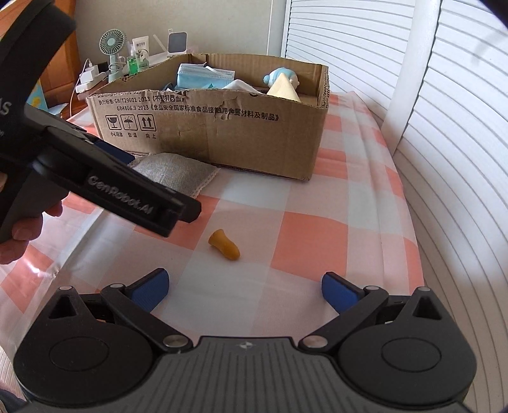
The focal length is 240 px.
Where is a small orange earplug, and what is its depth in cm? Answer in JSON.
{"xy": [217, 240], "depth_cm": 16.5}
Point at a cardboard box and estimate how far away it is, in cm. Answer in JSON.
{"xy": [263, 134], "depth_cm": 18.8}
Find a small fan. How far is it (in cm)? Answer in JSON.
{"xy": [111, 42], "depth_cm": 56.4}
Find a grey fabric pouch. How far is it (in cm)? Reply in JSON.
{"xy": [186, 175], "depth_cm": 20.1}
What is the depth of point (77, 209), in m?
0.191
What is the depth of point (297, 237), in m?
0.175
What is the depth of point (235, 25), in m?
0.755
